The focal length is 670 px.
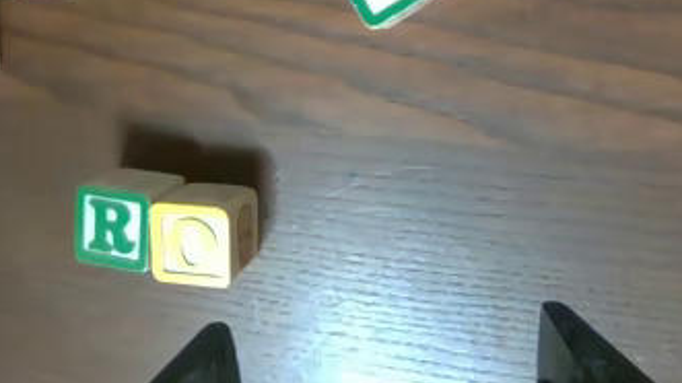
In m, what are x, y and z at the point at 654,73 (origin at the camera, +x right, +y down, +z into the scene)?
(0.108, -0.041, 0.222)

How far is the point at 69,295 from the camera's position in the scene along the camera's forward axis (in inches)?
11.81

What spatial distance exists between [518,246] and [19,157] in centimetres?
20.9

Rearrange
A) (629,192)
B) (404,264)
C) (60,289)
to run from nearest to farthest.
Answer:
(629,192), (404,264), (60,289)

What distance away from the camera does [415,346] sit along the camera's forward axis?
0.268 m

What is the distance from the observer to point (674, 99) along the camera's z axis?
22.3 cm

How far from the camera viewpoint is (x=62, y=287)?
30.0 centimetres

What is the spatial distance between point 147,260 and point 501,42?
0.150 m

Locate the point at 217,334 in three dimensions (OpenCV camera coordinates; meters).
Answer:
(-0.016, 0.019, 0.091)

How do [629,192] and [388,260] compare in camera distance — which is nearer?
[629,192]

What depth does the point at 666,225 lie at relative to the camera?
0.234 m

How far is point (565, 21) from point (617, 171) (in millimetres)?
56

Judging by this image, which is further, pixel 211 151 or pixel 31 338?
pixel 31 338

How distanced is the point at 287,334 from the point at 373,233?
0.057m

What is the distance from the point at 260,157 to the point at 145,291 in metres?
0.080

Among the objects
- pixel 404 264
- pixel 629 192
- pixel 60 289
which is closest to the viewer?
pixel 629 192

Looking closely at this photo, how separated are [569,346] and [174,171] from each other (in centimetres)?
21.7

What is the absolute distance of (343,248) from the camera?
0.265 metres

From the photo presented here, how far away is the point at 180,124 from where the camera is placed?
268mm

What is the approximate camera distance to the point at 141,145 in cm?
27.4

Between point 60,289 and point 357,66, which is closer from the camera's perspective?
point 357,66

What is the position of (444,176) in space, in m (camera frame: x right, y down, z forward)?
(0.039, -0.006, 0.248)

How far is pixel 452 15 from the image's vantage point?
9.17 inches
